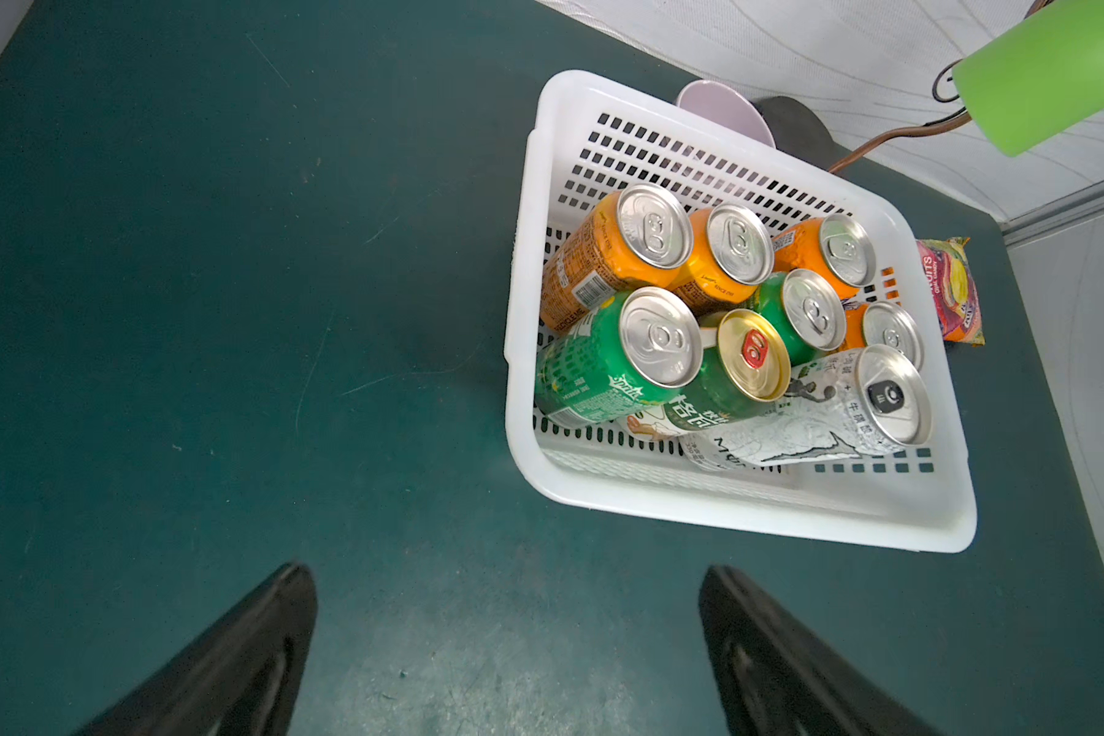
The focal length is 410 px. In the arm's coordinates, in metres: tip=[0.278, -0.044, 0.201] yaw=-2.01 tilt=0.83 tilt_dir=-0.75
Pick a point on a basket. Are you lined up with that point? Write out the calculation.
Basket: pixel (722, 503)
Going straight down, the gripper lands at: (415, 530)
Gap right in the picture ≈ 0.151 m
Gap up in the picture ≈ 0.015 m
Picture right, in the arm's axes = (cos(yaw), sin(yaw)) = (cos(-2.01), sin(-2.01)) = (-0.425, -0.905)
Picture up, in the arm's axes = (-sin(yaw), cos(yaw)) = (0.905, -0.425)
Move = gap right × picture right + gap up × picture up = 0.151 × (-0.425, -0.905) + 0.015 × (0.905, -0.425) = (-0.051, -0.143) m
Target = tip + move = (0.278, -0.044) + (-0.051, -0.143) = (0.227, -0.187) m
Distance to move = √((-0.051)² + (-0.143)²) = 0.152 m
Lined up (within 0.02 m)? 0.152 ≥ 0.02, so no
